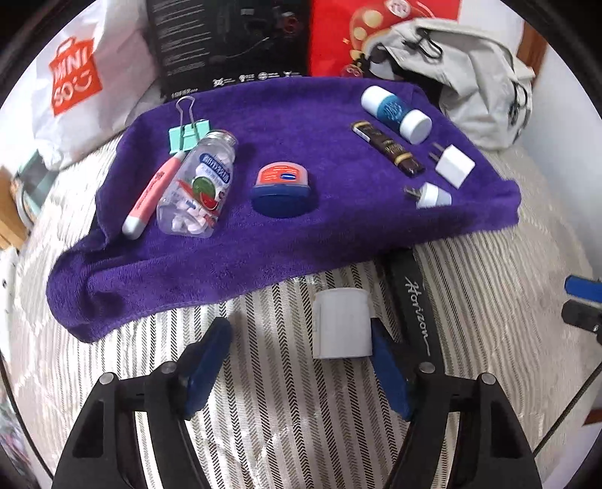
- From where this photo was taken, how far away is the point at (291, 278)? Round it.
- 5in
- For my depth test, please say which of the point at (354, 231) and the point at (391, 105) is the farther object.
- the point at (391, 105)
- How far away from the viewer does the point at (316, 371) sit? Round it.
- 4in
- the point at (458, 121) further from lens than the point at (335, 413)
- yes
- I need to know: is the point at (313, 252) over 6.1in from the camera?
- no
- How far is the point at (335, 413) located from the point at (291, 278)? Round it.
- 3in
